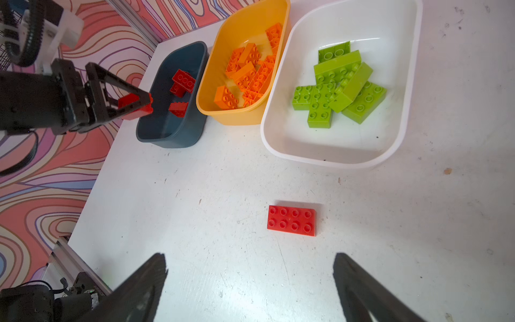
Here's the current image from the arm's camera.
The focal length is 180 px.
<question>Quick question, how long is the studs-up brick @ column 288, row 219 in centimetres?</question>
<answer>6.4cm.</answer>
<question>How much distance separates the camera from the studs-up brick @ column 288, row 219 in centimetres?</question>
<answer>24.7cm.</answer>
<question>So how far away from us is the white container @ column 379, row 25 in this picture in centimetres?</question>
<answer>26.9cm.</answer>
